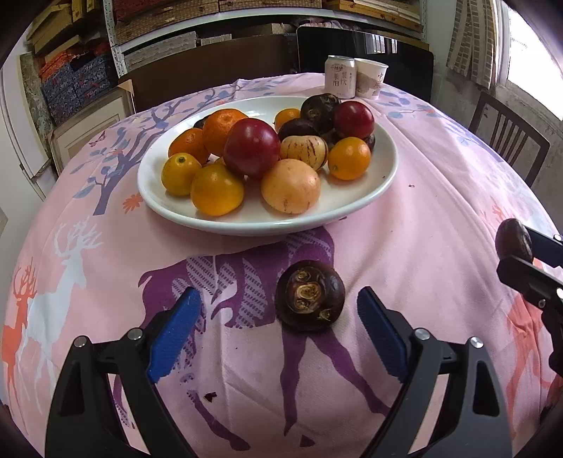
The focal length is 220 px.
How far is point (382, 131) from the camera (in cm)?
18.9
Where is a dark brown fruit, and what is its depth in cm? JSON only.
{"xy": [309, 290], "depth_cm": 10.9}
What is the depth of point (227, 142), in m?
0.13
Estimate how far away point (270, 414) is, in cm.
8.4
